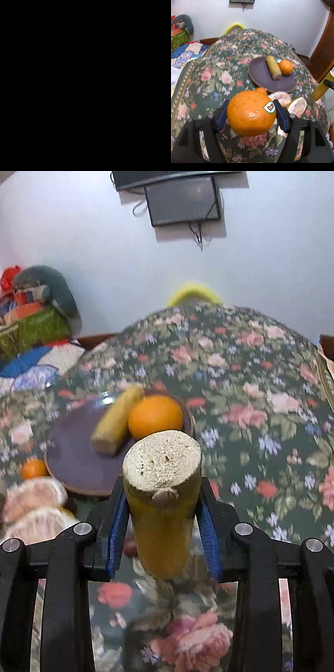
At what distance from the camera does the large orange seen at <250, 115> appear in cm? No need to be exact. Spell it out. Seven centimetres
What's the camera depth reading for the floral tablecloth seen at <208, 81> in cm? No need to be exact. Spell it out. Twenty centimetres
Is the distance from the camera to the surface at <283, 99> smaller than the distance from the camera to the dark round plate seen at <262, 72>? Yes
